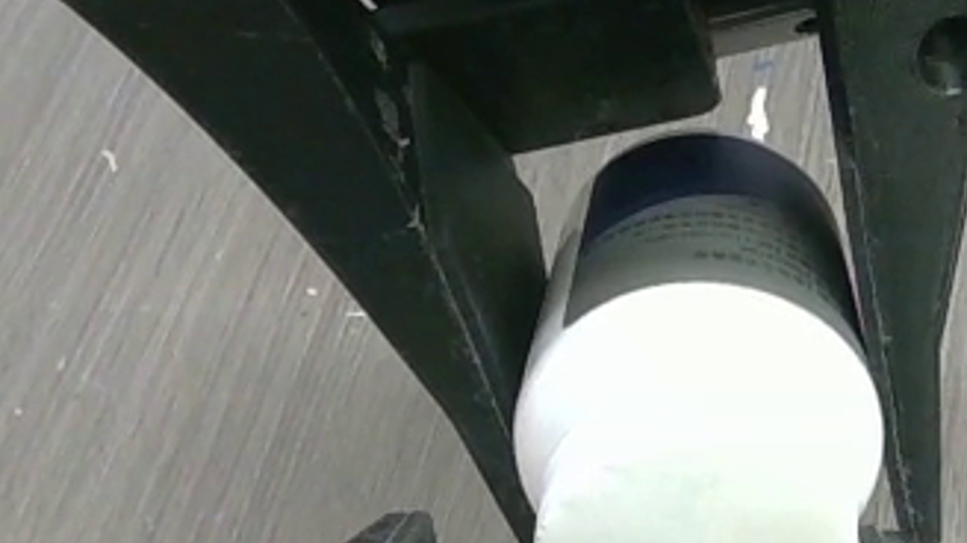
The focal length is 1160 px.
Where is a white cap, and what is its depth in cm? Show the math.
Pixel: (691, 491)
Opposite edges: (540, 485), (874, 485)
Span in the image = 874 − 540 = 334 px
Physical span ≈ 4.1 cm
Distance = focal length × physical span ÷ span in the image = 1160 × 4.1 ÷ 334 = 14.2 cm
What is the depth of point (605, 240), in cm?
16.6
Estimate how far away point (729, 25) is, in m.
0.177
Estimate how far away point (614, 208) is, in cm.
17.2
